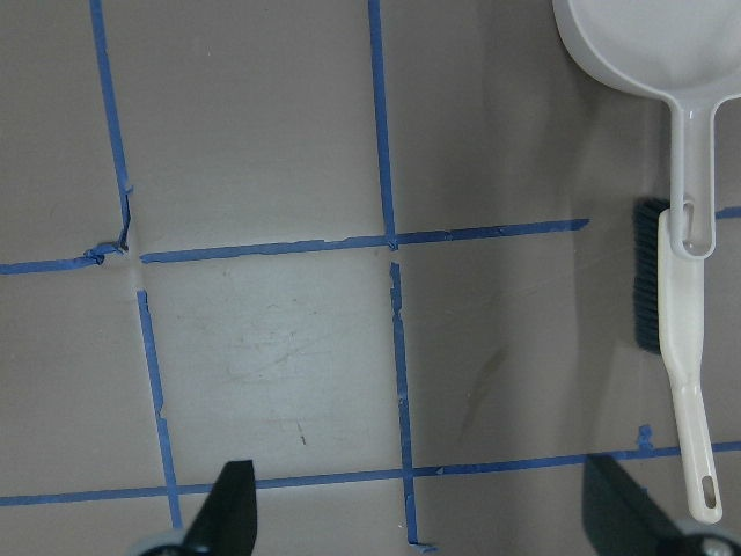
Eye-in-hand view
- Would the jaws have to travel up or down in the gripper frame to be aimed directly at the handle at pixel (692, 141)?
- Move the gripper up.
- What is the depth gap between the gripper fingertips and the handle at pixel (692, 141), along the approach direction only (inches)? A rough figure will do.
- About 11 inches along the axis.
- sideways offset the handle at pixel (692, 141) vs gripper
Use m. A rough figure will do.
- It comes to 0.24 metres to the right.
